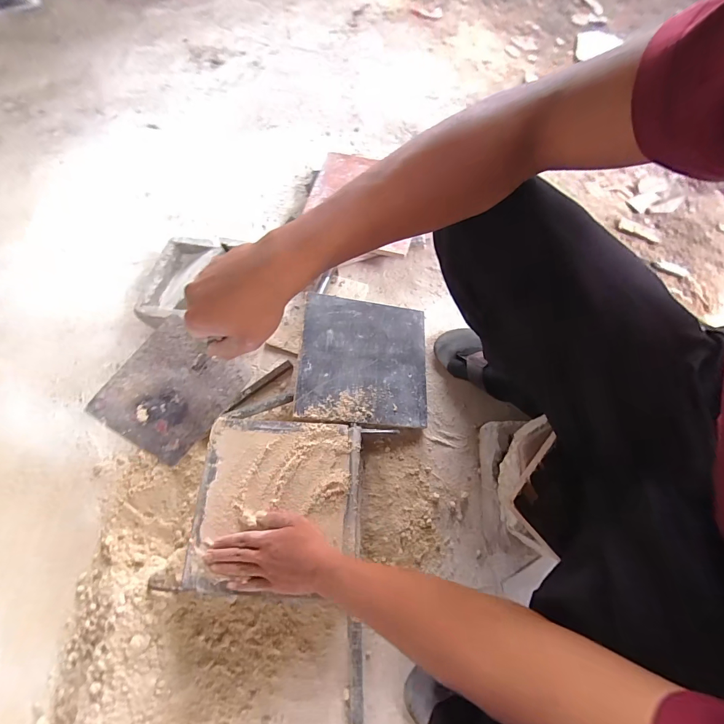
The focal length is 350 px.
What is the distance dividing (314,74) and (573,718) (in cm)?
135.2

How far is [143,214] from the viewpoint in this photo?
834 millimetres

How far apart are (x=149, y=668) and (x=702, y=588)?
67.3 centimetres

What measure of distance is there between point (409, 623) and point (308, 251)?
324 millimetres

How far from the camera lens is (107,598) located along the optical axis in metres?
0.550

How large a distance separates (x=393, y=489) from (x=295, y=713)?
355 mm

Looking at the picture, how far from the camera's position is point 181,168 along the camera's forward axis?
89.0 cm

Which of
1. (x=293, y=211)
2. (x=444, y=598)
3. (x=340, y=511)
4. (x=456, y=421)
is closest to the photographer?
(x=444, y=598)

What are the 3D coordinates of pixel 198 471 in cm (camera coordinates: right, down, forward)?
(-30.1, 20.1, 64.6)

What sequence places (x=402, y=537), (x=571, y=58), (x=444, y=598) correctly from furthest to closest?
(x=571, y=58), (x=402, y=537), (x=444, y=598)

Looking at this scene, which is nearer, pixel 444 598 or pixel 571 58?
pixel 444 598

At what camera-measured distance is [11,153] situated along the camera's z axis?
35.64 inches

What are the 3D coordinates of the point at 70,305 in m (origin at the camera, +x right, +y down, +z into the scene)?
(-0.639, -0.125, 0.772)

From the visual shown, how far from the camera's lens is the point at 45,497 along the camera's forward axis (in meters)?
0.654

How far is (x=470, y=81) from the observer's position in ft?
3.381

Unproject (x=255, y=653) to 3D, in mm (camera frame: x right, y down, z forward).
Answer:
(-167, 459, 554)

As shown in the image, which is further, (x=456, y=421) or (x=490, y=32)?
(x=490, y=32)

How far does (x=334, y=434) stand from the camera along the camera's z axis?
55.5cm

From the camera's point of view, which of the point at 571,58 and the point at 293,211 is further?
the point at 571,58

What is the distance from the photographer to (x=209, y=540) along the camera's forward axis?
0.502 metres

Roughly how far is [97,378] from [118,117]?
2.392 feet

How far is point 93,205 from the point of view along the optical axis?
84.0cm

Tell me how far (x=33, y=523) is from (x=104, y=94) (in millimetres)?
1096
